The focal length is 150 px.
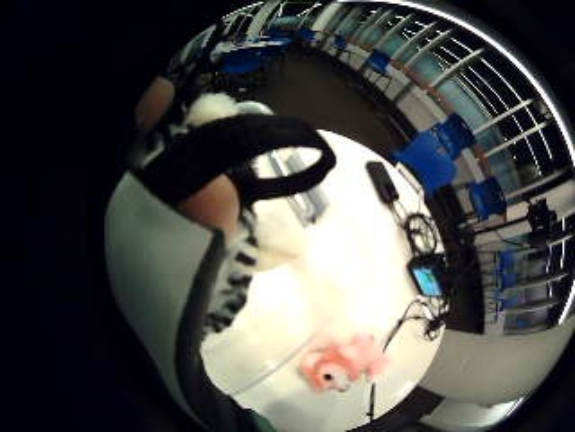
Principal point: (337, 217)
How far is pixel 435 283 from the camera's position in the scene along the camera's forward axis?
0.31 metres

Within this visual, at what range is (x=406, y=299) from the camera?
36.4 centimetres

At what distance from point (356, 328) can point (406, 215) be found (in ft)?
1.20

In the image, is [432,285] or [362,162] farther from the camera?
[362,162]

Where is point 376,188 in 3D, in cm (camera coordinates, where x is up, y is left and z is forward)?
(8.8, -11.6, 42.2)

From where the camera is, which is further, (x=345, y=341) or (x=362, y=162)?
(x=362, y=162)

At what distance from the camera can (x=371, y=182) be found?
0.43 m

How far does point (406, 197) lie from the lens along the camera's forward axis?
1.585ft

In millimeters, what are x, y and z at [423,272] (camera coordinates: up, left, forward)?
(-149, -233, 338)

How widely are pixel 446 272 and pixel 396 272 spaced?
0.15 metres

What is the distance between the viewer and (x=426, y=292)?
0.35 meters

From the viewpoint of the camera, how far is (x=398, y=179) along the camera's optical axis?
0.50 meters

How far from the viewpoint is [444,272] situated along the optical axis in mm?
308

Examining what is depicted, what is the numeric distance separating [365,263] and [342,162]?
0.934 ft

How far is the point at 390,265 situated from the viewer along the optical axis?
0.37 m

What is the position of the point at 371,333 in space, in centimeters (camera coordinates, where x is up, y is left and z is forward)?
(-29.1, -8.5, 28.8)

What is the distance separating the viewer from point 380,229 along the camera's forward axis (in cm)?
39.2

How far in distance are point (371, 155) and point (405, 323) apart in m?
0.56

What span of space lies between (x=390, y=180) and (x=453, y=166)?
2.400ft

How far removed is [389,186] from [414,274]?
274 millimetres

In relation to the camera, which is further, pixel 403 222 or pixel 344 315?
pixel 403 222
